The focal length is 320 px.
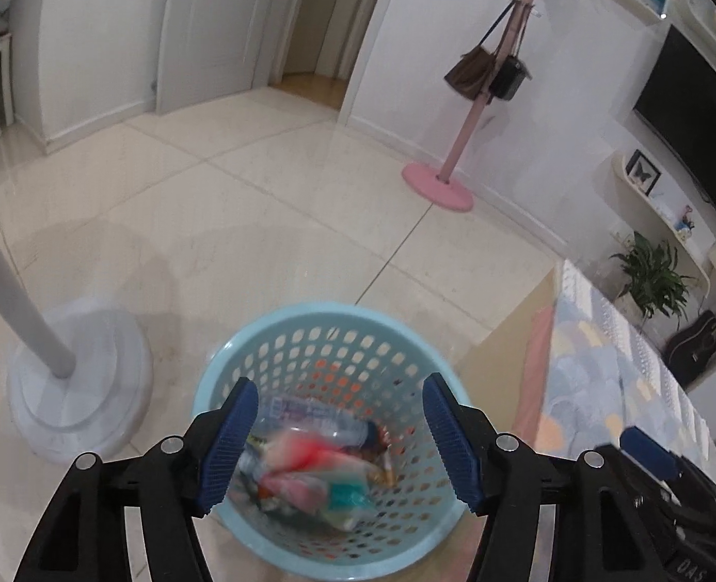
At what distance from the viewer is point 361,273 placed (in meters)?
0.88

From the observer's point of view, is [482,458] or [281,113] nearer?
[482,458]

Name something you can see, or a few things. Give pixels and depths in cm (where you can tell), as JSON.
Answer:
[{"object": "white table pedestal", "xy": [78, 377], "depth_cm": 41.8}, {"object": "potted plant", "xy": [650, 274]}, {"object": "pink coat stand", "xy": [444, 186], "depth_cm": 139.9}, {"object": "light blue perforated basket", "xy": [290, 329], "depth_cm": 32.7}]

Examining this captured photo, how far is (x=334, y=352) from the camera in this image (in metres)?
0.38

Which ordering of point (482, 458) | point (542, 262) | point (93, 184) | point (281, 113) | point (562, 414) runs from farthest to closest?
point (281, 113) → point (542, 262) → point (93, 184) → point (562, 414) → point (482, 458)

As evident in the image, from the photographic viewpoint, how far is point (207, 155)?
3.513 ft

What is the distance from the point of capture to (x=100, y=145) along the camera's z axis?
951 millimetres

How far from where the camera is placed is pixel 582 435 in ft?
0.79

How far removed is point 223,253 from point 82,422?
54.1cm

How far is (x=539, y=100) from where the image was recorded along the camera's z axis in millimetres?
1131

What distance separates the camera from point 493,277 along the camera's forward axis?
109.3 cm

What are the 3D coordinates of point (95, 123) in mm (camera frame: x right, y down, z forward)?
(-1258, -840, 980)

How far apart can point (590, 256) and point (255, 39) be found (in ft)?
7.78

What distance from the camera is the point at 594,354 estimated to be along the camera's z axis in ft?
1.10

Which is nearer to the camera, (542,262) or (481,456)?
(481,456)

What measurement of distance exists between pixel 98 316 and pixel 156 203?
0.45m

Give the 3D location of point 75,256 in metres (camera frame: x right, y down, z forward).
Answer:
(-0.759, -0.101, 0.603)

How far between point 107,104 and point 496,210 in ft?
6.79
